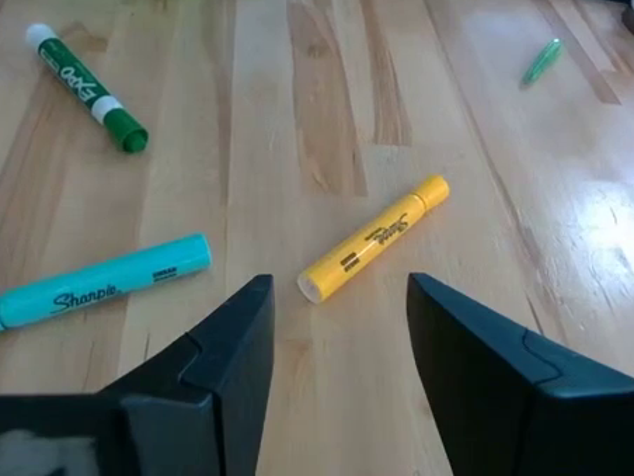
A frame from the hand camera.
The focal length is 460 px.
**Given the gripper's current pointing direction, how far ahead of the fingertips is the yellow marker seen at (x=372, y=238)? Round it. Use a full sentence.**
Ignoring sideways offset, the yellow marker seen at (x=372, y=238) is ahead of the fingertips along the gripper's axis by 5 in.

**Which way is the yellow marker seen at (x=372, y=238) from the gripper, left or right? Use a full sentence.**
To center on the yellow marker seen at (x=372, y=238), the arm must translate right.

